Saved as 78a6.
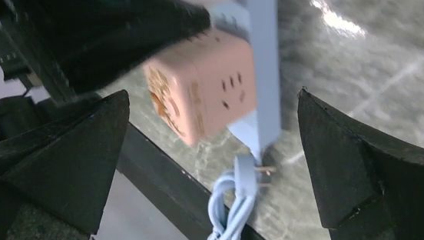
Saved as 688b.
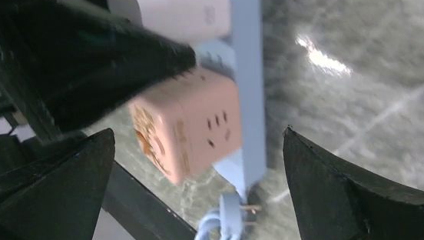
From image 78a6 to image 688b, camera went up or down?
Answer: up
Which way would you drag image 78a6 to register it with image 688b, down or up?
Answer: down
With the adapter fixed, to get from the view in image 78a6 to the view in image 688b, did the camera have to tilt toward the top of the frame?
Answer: yes
